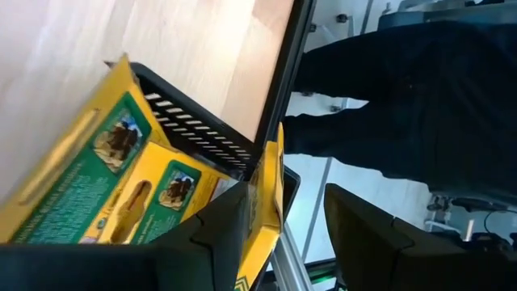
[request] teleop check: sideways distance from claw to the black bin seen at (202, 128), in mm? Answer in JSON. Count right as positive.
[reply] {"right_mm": -46}
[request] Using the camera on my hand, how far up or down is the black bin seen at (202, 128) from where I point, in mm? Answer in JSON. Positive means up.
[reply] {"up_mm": 11}
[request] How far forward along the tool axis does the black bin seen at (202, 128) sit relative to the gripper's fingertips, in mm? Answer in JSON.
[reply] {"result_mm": 59}
